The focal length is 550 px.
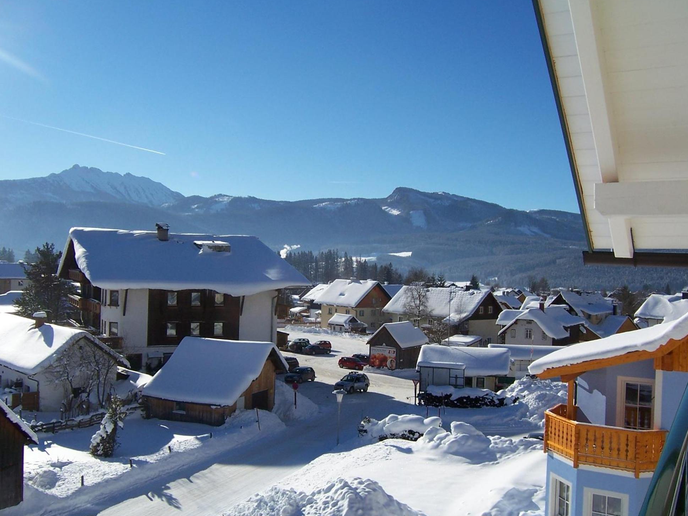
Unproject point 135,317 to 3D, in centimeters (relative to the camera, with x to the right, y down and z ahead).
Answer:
(-1406, 403, 3719)

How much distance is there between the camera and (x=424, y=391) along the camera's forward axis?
33.3 m

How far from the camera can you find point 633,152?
13.8ft

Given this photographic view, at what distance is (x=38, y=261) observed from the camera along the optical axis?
46.6 m

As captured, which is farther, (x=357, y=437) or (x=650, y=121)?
(x=357, y=437)

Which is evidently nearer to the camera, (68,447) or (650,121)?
(650,121)

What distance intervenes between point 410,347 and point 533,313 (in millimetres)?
13500

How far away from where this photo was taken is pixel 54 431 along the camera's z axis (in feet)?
77.1

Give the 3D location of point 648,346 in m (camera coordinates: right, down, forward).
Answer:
(5.17, 1.51, 9.39)

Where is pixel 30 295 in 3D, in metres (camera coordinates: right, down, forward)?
(-25.69, 3.10, 45.21)

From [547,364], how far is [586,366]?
730mm

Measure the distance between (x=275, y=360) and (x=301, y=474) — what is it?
11.7m

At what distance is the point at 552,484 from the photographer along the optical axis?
11.2m

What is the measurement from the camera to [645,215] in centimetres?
376

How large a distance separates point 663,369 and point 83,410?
81.3ft

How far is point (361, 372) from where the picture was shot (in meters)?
41.6

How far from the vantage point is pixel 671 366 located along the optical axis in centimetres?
984

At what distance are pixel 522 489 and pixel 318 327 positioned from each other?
2476 inches

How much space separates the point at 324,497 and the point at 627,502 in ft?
24.7

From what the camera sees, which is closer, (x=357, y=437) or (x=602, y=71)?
(x=602, y=71)

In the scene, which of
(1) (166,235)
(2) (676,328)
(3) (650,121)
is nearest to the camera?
(3) (650,121)

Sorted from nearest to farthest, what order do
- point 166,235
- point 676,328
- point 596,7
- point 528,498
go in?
point 596,7, point 676,328, point 528,498, point 166,235

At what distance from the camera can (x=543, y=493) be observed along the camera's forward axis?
14.3m
